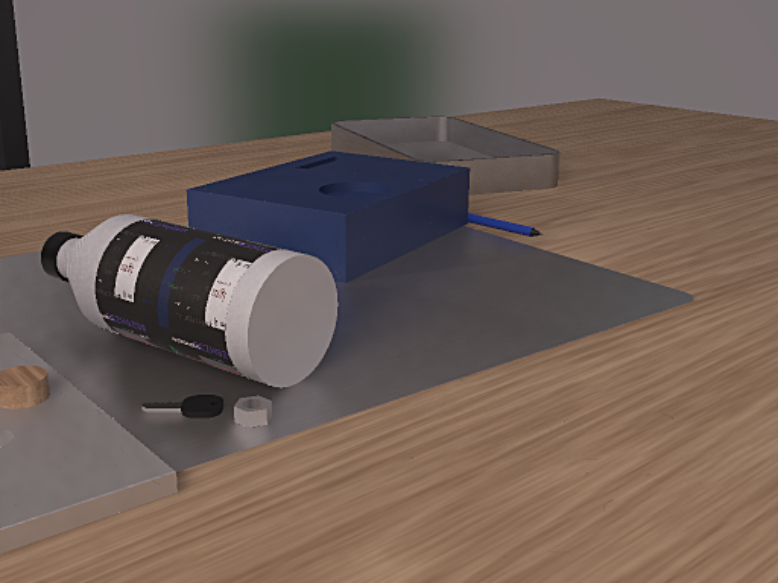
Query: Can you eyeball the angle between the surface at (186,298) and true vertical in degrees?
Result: 20
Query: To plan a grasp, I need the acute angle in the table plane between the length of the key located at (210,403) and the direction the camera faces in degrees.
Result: 87
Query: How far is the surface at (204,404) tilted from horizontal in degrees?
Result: 1
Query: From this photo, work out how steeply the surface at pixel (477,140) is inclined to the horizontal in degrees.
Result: 90
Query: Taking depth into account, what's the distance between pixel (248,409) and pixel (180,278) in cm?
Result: 8
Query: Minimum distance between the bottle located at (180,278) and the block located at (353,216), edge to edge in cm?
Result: 11
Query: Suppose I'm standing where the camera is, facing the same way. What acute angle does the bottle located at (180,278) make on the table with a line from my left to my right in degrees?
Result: 36
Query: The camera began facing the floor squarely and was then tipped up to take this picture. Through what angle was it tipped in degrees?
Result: 71
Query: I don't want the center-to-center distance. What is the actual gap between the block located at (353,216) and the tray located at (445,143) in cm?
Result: 7
